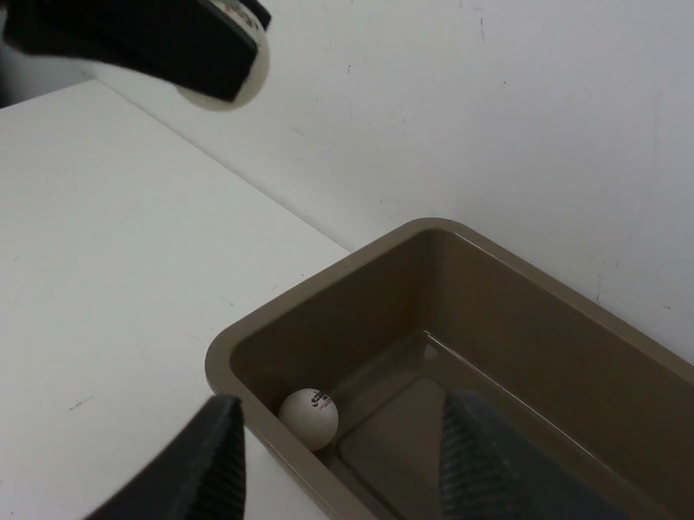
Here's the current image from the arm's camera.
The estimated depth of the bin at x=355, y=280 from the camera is 453 mm.
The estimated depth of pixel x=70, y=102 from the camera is 742 mm.
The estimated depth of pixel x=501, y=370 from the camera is 492 mm.
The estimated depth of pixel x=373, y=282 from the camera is 470 mm.
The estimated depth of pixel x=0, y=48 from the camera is 927 mm.
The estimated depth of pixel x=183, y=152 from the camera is 691 mm.
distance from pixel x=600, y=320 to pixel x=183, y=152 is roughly 453 mm
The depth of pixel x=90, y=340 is 489 mm.
